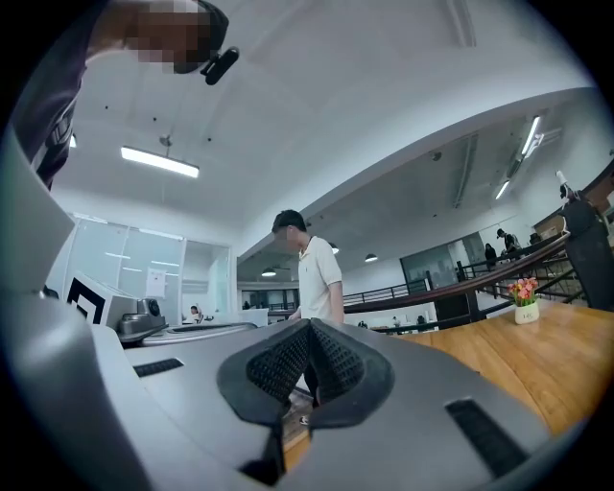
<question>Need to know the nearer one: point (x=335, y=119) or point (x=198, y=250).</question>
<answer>point (x=335, y=119)</answer>
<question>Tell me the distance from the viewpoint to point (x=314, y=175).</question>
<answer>approx. 1.85 meters</answer>
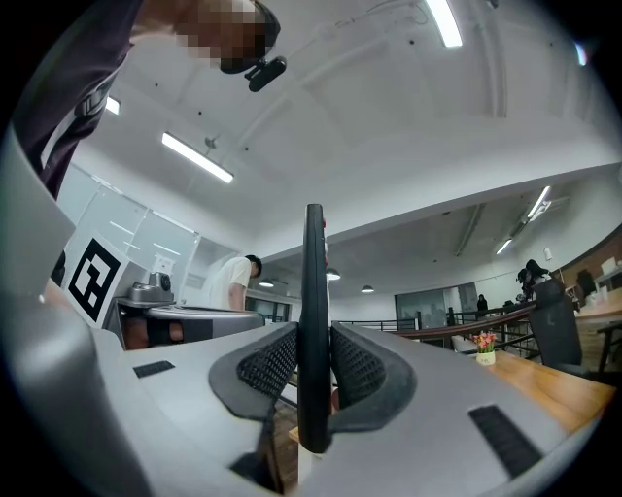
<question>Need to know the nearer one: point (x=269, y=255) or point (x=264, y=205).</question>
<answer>point (x=269, y=255)</answer>
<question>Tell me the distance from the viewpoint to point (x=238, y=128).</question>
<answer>approx. 2.03 meters</answer>
